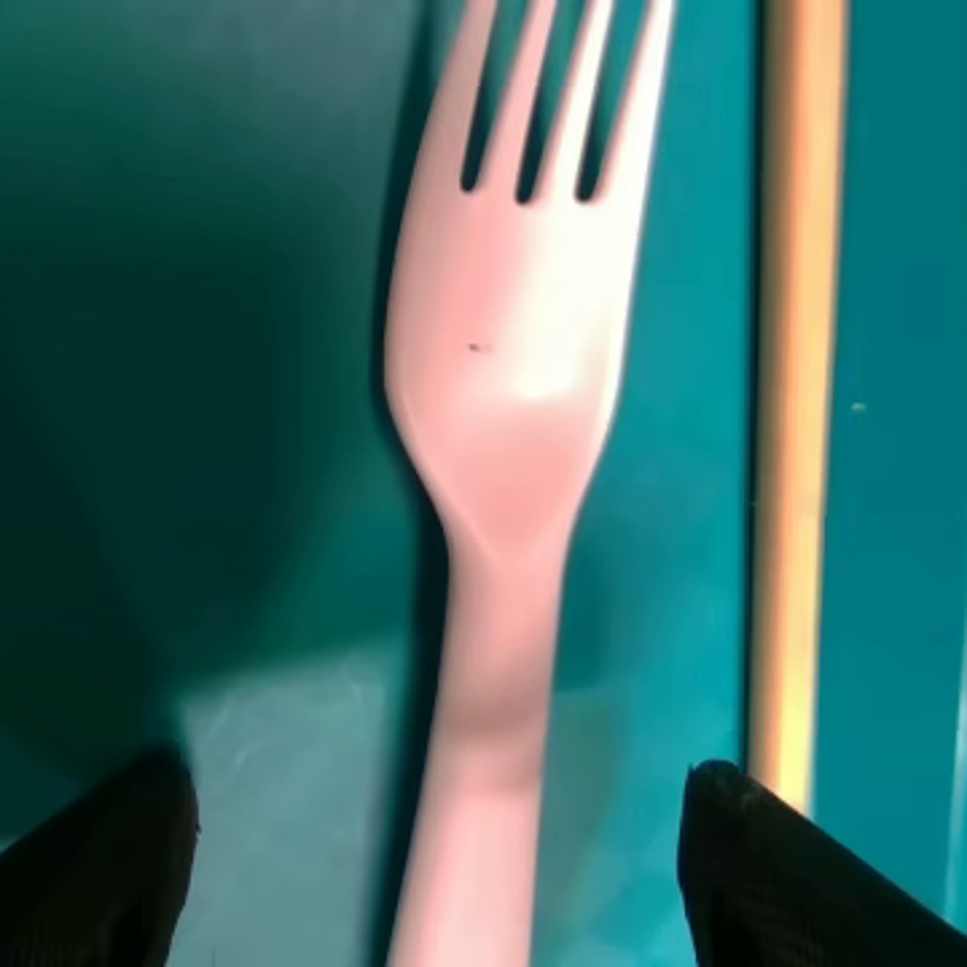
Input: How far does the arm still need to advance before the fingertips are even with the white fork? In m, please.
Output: 0.015 m.
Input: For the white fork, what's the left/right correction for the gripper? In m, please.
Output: Right 0.008 m.
